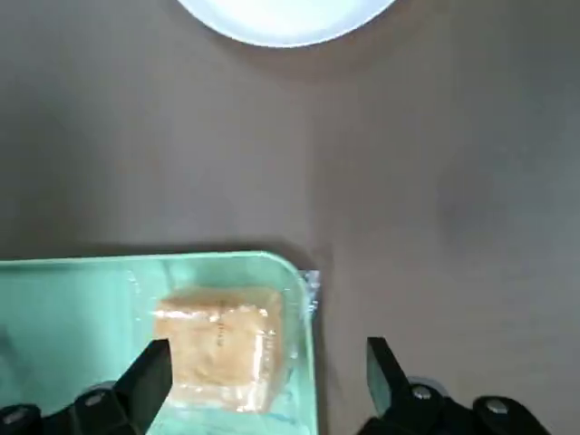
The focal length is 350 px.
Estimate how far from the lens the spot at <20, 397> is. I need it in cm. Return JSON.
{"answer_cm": 29.1}
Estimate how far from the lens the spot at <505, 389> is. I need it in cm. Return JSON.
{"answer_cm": 24.2}
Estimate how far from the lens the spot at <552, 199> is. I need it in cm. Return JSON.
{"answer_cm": 22.2}
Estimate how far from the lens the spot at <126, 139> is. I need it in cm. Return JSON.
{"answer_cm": 25.1}
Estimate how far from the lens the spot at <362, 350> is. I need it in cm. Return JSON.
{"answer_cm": 25.1}
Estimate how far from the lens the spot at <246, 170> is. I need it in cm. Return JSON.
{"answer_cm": 24.3}
